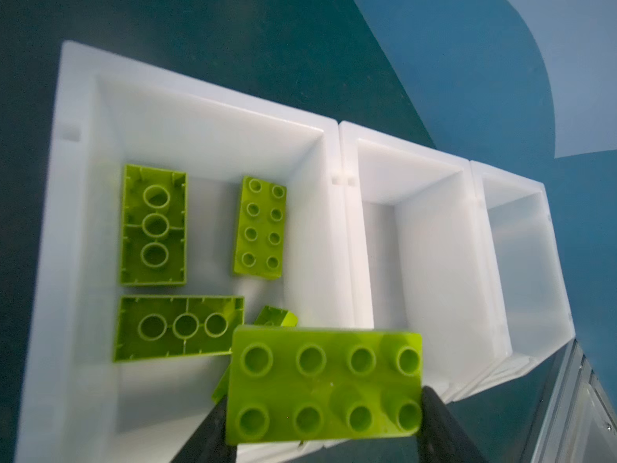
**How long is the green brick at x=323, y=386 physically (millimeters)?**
62 mm

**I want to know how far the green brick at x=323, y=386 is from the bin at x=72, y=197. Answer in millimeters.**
104 mm

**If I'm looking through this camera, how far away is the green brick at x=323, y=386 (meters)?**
0.081 m

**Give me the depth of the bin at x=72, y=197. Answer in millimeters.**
91 mm

